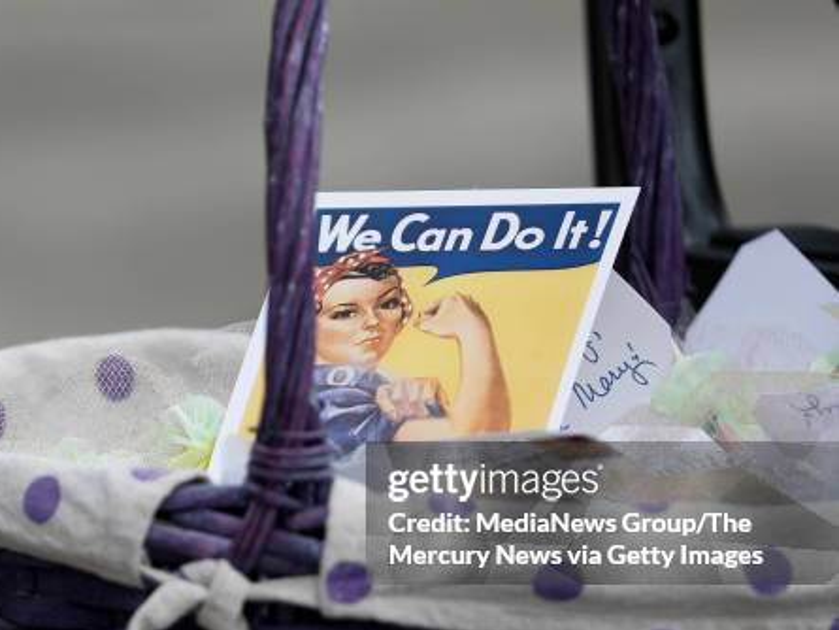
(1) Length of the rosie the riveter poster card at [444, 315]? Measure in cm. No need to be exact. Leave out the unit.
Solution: 15
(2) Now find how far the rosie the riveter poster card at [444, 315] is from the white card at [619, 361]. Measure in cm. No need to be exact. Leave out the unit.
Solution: 6
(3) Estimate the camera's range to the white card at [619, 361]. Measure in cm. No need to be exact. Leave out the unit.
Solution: 78
